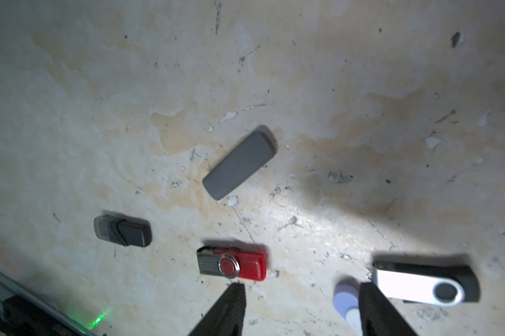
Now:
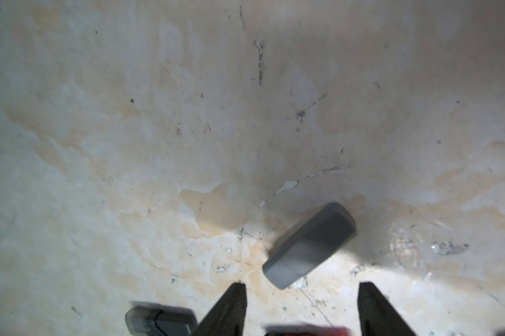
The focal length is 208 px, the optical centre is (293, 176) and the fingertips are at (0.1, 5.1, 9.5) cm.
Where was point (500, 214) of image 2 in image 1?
[374, 152]
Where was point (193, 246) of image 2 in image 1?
[156, 162]
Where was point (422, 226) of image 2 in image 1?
[321, 158]
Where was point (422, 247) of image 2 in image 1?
[321, 176]
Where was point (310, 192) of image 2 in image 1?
[245, 122]
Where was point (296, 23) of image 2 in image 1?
out of view
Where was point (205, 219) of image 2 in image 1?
[167, 140]
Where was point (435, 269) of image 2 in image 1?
[330, 195]
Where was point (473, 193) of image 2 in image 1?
[356, 133]
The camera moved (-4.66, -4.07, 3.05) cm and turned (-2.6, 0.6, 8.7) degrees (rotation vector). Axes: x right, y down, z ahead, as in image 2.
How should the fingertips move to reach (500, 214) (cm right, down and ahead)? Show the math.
Same point in image 1: (374, 152)
Lens distortion: small
Corrected for the turn = (374, 152) rotated by (2.6, -0.6, -8.7) degrees = (367, 131)
Disparity in x = 367 - 500 = -133 px
Pixels from centre = 367 - 293 = 74 px
Depth = (focal length * move right - pixels from centre * move ahead) / disparity = (208 * (-4.66) - 74 * 3.05) / (-133) = (-969.28 - 225.7) / (-133) = -1194.98 / (-133) = 9.0 cm
Right of the camera = (x - centre x) * depth / focal length = (500 - 293) * 9.0 / 208 = 9.0 cm
Down from the camera = (y - centre y) * depth / focal length = (214 - 176) * 9.0 / 208 = 1.6 cm
Offset = (right, down, depth) - fingertips = (9.0, 1.6, 9.0) - (0.1, 5.1, 9.5) = (8.9, -3.5, -0.5) cm
If I closed now, would that point be between the fingertips? no
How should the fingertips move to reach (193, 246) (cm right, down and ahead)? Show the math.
Same point in image 1: (156, 162)
Lens distortion: small
Corrected for the turn = (156, 162) rotated by (2.6, -0.6, -8.7) degrees = (151, 174)
Disparity in y = 174 - 246 = -72 px
Pixels from centre = 174 - 176 = -2 px
Depth = (focal length * move down - pixels from centre * move ahead) / disparity = (208 * (-4.07) - (-2) * 3.05) / (-72) = (-846.56 - (-6.1)) / (-72) = -840.46 / (-72) = 11.7 cm
Right of the camera ~ -5.6 cm
Down from the camera ~ 3.7 cm
Offset = (right, down, depth) - fingertips = (-5.6, 3.7, 11.7) - (0.1, 5.1, 9.5) = (-5.7, -1.4, 2.2) cm
If I closed now, would that point be between the fingertips? no
